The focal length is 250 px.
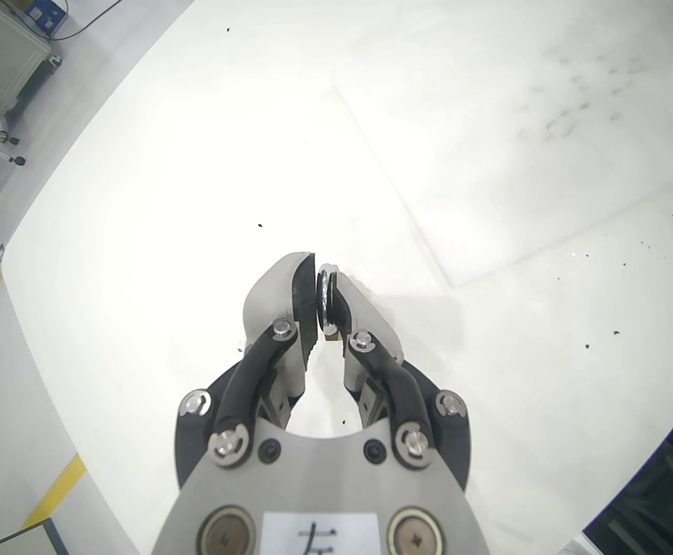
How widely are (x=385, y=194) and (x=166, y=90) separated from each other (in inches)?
10.72

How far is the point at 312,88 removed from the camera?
0.217 meters

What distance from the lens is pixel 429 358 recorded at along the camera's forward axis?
0.168m

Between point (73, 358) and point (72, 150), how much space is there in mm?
252

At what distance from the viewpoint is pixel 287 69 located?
0.227 meters

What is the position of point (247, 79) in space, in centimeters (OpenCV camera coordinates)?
(-7.8, -19.5, 23.6)

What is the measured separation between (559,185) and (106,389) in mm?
411

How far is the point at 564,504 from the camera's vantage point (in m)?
0.139

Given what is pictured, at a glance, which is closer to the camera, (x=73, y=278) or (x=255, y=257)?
(x=255, y=257)

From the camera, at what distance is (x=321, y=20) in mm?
226

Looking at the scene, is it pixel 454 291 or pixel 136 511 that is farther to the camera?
pixel 136 511

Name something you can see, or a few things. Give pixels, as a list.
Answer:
- lock [325, 301]

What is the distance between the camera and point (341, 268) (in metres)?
0.190

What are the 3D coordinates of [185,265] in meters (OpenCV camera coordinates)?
(-0.127, -0.012, 0.223)

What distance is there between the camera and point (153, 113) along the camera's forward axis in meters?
0.260

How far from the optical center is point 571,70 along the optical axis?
0.166m

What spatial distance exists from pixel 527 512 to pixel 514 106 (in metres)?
0.279

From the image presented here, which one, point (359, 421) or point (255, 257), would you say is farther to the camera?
point (255, 257)
